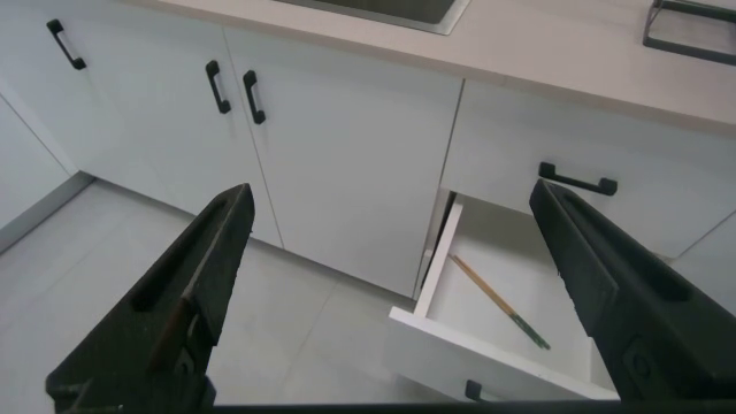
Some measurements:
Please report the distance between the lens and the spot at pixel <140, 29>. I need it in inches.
That's 26.3 inches.
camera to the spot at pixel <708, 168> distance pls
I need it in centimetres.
46.3 centimetres, roughly.
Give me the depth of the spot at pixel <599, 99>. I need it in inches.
I'd estimate 17.4 inches.
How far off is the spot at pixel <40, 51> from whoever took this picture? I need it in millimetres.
833 millimetres or so.
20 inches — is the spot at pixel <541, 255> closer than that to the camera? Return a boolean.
false
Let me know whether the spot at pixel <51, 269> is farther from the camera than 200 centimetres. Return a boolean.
false
